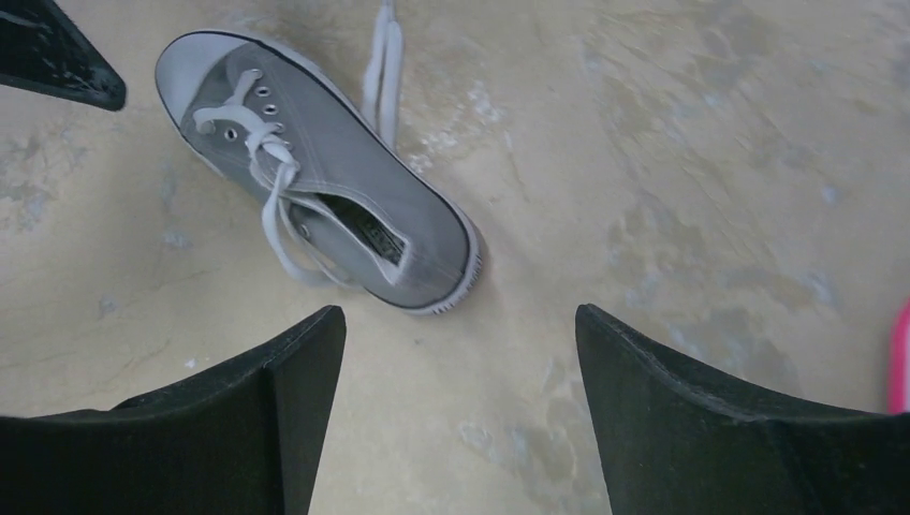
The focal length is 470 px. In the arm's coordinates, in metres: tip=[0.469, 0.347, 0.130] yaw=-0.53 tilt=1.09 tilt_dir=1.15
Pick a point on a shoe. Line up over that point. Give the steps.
Shoe: pixel (266, 120)
Going straight down, the gripper lands at: (505, 329)
Gap right in the picture ≈ -0.122 m
Gap up in the picture ≈ 0.112 m
Picture right, in the arm's axes = (cos(yaw), sin(yaw)) = (cos(-0.53), sin(-0.53)) = (0.863, -0.506)
Picture up, in the arm's axes = (-sin(yaw), cos(yaw)) = (0.506, 0.863)
Move = gap right · picture right + gap up · picture up = -0.122 · (0.863, -0.506) + 0.112 · (0.506, 0.863) = (-0.049, 0.158) m
Target = tip + move = (0.469, 0.347) + (-0.049, 0.158) = (0.420, 0.505) m
Length of the move = √((-0.049)² + 0.158²) = 0.165 m
Lined up to begin with (within 0.02 m)? 0.165 ≥ 0.02, so no
